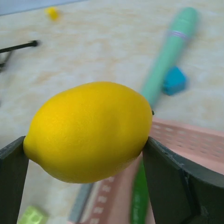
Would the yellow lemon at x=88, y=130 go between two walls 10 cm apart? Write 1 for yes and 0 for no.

1

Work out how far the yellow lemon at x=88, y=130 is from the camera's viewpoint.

~11 cm

